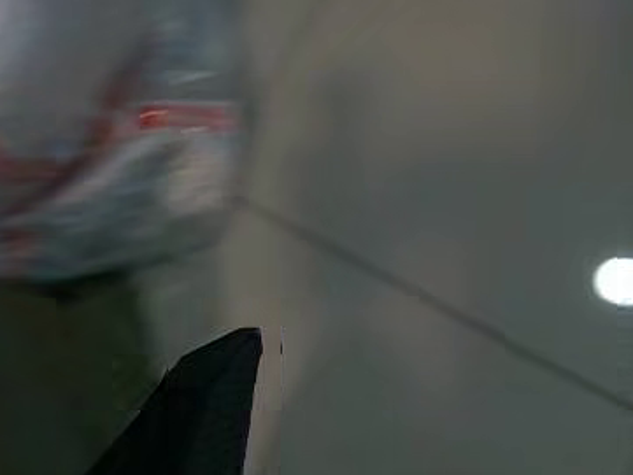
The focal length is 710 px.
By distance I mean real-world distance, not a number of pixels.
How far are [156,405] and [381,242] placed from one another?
0.706 m

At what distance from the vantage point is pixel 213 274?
84.2cm

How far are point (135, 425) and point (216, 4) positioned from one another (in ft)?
2.934

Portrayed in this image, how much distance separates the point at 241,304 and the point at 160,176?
16.9 cm

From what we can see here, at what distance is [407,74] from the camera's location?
0.835 meters

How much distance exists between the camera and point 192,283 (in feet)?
2.782

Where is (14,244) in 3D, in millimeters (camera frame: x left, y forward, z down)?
(326, 813, 9)

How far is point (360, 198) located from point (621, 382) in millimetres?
343

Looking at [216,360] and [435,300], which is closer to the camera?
[216,360]

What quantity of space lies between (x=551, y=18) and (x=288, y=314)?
0.459 m

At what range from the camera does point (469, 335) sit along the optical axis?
71.8 centimetres

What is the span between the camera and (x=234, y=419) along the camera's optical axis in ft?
0.316

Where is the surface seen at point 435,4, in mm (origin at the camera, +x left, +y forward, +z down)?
(-144, 849, -279)

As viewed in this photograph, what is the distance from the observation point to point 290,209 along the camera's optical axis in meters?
0.832

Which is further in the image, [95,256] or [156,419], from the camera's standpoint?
[95,256]

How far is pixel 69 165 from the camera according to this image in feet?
2.666

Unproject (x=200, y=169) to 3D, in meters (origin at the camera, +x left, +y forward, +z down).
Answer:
(0.128, 0.823, -0.076)

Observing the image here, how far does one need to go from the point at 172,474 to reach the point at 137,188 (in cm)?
76.9

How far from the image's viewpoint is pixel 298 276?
806mm

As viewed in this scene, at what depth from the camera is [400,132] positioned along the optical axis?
32.19 inches
